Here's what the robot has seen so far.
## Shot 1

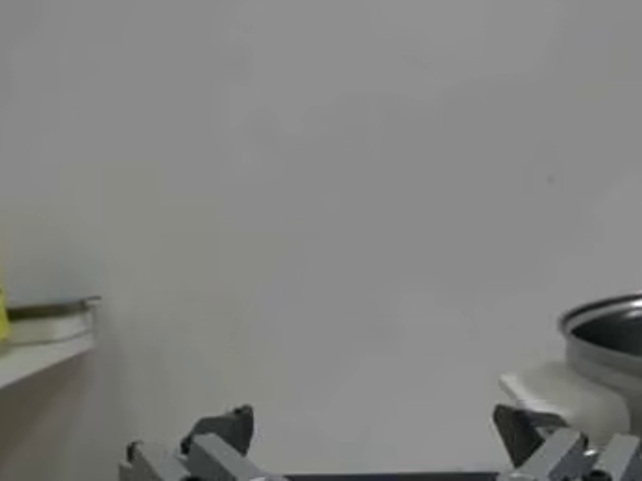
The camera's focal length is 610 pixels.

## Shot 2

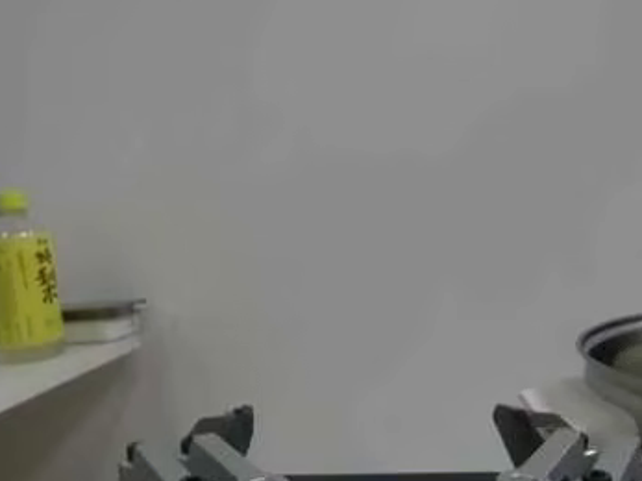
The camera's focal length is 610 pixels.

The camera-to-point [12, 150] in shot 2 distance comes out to 75.4 cm.
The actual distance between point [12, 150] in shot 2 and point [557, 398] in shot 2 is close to 68.4 cm.
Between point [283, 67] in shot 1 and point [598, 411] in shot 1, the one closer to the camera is point [598, 411] in shot 1.
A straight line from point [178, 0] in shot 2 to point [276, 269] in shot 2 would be 32.7 cm long.
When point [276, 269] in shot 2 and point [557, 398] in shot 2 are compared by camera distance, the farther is point [276, 269] in shot 2.
